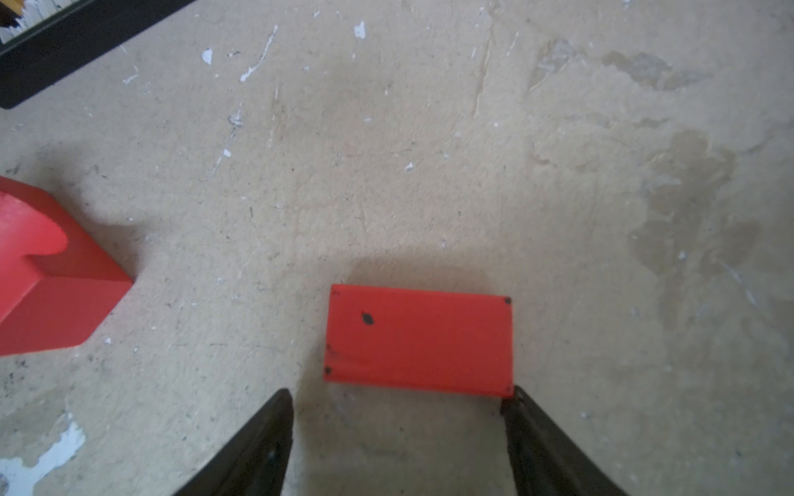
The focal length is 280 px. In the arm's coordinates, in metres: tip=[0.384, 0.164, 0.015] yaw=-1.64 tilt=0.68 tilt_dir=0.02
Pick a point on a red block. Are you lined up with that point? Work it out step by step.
Red block: at (403, 338)
Spot straight below the gripper: (393, 400)
Gap right in the picture ≈ 0.005 m
Gap up in the picture ≈ 0.021 m
Picture right, in the arm's axes = (cos(yaw), sin(yaw)) = (cos(-1.64), sin(-1.64)) = (-0.069, -0.998)
Picture up, in the arm's axes = (-sin(yaw), cos(yaw)) = (0.998, -0.069)
Move = gap right × picture right + gap up × picture up = 0.005 × (-0.069, -0.998) + 0.021 × (0.998, -0.069) = (0.021, -0.006) m
New position = tip + move = (0.384, 0.164) + (0.021, -0.006) = (0.405, 0.158) m
Length of the move = √(0.021² + (-0.006)²) = 0.022 m
Lined up (within 0.02 m)? 0.022 ≥ 0.02, so no
